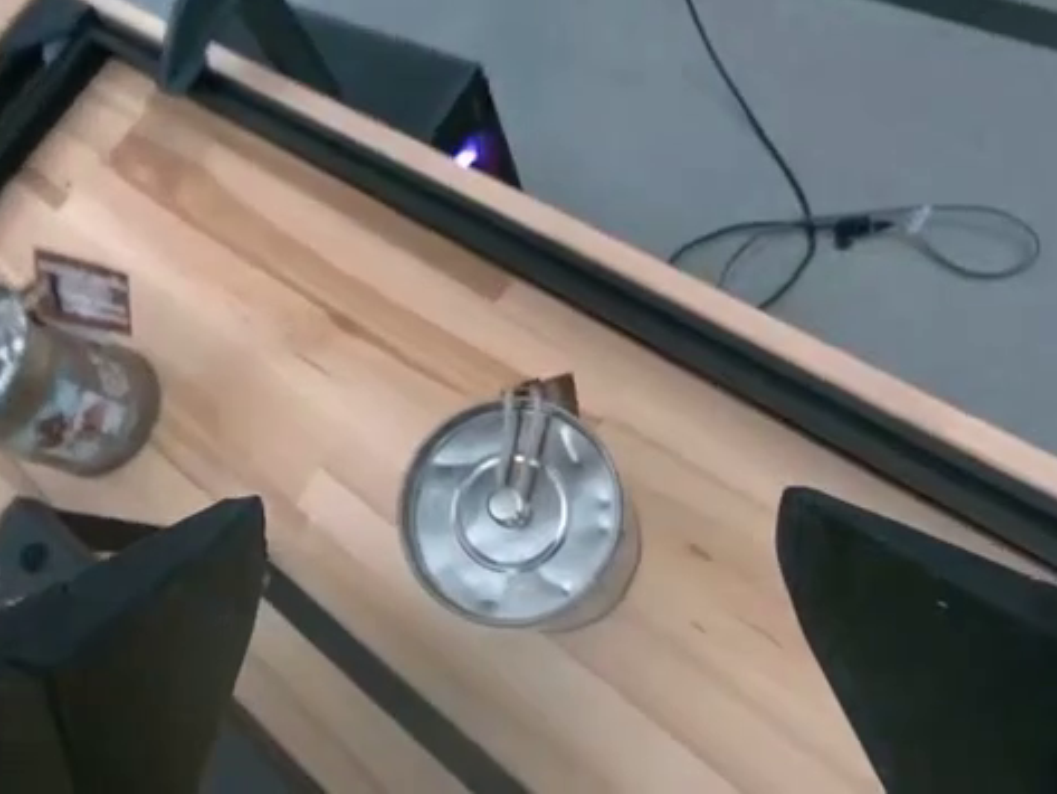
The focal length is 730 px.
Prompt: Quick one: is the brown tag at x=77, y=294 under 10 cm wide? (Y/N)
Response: Y

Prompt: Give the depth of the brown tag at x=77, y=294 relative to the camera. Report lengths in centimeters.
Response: 34.8

